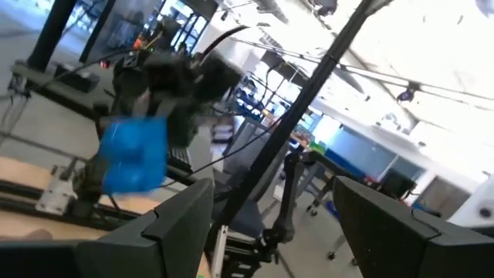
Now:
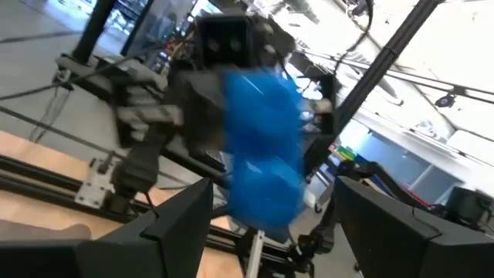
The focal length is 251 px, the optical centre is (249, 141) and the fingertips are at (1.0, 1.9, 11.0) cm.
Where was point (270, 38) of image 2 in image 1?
[200, 70]
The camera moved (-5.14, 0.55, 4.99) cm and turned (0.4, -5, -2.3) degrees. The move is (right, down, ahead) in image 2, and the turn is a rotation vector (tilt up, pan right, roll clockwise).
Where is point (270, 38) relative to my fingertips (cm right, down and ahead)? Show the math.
Same point in image 1: (200, 70)
Lens distortion: small
With the camera's turn undone = (200, 70) rotated by (-0.4, 5, 2.3) degrees = (225, 71)
Parallax in x = 225 − 270 = -45 px
Pixels from centre = 225 − 249 = -24 px
Depth = (focal length × move right − pixels from centre × move ahead) / parallax = (251 × (-5.14) − (-24) × 4.99) / (-45) = (-1290.14 − (-119.76)) / (-45) = -1170.38 / (-45) = 26.0 cm
Right of the camera = (x − centre x) × depth / focal length = (270 − 249) × 26.0 / 251 = 2.2 cm
Down from the camera = (y − centre y) × depth / focal length = (38 − 141) × 26.0 / 251 = -10.7 cm
From the fingertips = (right, down, depth) − fingertips = (2.2, -10.7, 26.0) − (1.0, 1.9, 11.0) = (1.2, -12.6, 15.0) cm
If I closed now, would that point be between the fingertips? no
